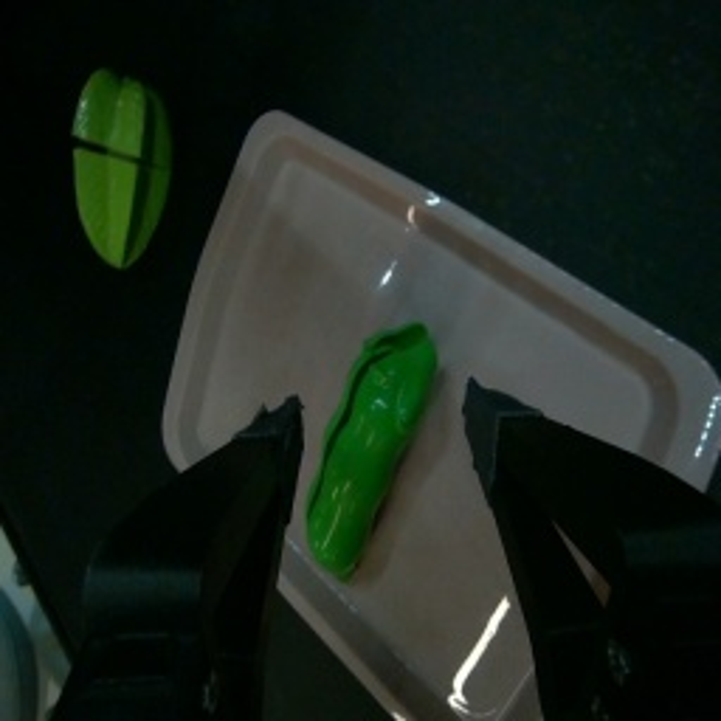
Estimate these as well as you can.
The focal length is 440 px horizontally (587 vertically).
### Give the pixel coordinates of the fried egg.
I don't see a fried egg.

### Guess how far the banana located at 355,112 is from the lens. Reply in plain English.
The camera can't see the banana from here.

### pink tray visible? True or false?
true

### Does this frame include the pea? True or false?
true

